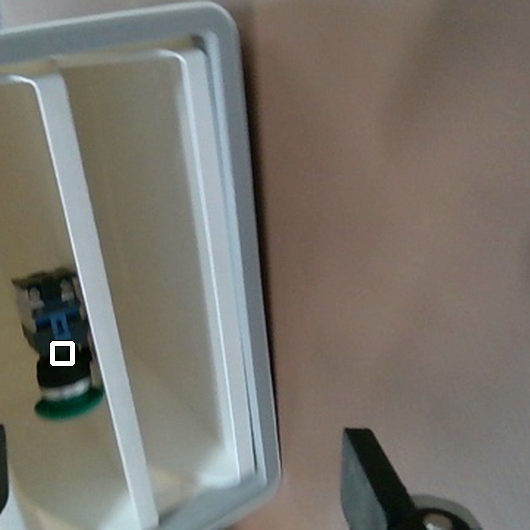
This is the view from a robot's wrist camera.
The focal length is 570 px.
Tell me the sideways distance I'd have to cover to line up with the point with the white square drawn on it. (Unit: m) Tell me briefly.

Roughly 0.069 m left for the point with the white square drawn on it.

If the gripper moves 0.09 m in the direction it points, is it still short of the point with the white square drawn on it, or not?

Yes.

